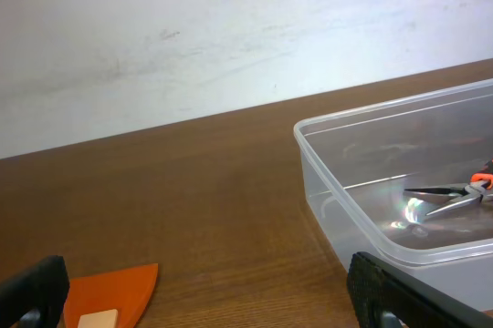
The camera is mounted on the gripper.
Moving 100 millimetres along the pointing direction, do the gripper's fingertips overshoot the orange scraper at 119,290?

nope

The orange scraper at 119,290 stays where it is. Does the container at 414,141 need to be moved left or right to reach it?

left

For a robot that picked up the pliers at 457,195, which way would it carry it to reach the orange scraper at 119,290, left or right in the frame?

left

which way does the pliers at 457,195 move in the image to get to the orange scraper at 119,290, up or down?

down

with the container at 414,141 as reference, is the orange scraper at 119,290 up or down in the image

down

